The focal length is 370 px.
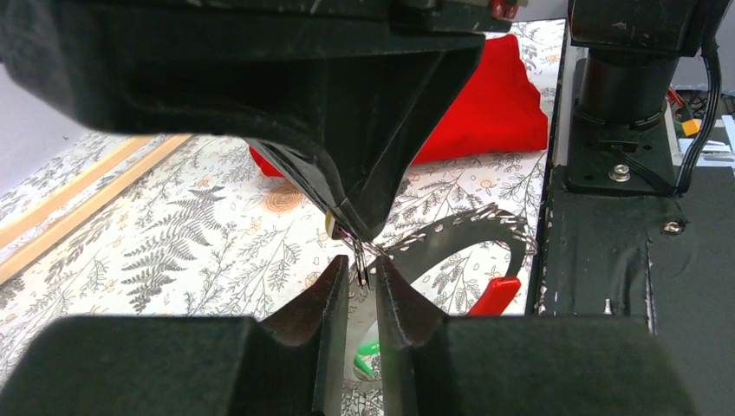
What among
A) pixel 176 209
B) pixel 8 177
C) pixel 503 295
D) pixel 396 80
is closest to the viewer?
pixel 396 80

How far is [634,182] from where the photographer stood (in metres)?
0.276

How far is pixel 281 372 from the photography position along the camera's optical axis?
4.7 cm

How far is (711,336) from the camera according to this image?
0.660ft

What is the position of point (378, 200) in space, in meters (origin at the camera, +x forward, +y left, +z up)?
(0.126, -0.003, 0.004)

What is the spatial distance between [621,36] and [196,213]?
40.1cm

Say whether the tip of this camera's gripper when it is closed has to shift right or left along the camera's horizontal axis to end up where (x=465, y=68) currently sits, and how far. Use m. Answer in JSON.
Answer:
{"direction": "right", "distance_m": 0.030}

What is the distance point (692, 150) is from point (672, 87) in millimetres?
143

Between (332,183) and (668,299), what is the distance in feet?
0.770

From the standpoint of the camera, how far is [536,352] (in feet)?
0.107

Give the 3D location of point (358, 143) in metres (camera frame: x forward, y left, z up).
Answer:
(0.101, 0.003, 0.019)

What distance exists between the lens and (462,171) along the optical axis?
341 millimetres

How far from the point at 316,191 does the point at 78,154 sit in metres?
0.637

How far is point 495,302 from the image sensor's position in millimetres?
196

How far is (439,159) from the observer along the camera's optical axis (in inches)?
13.46

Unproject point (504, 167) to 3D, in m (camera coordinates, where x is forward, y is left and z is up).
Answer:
(0.331, -0.120, 0.039)

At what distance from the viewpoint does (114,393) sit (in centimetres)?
3.0

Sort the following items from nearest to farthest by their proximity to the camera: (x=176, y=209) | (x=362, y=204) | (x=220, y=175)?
(x=362, y=204) < (x=176, y=209) < (x=220, y=175)

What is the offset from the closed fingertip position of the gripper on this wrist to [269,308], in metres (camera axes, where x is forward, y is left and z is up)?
(0.138, 0.075, -0.056)

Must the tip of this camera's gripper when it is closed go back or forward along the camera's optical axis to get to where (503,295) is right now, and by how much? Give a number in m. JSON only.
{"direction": "forward", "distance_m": 0.045}

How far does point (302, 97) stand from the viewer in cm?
6.3

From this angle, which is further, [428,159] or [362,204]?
[428,159]

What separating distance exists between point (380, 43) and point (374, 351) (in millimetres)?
205

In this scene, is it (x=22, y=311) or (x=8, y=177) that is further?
(x=8, y=177)

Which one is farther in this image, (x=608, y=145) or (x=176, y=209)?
(x=176, y=209)

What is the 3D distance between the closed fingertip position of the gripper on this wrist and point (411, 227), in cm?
16.5

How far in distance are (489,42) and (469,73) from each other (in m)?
0.307
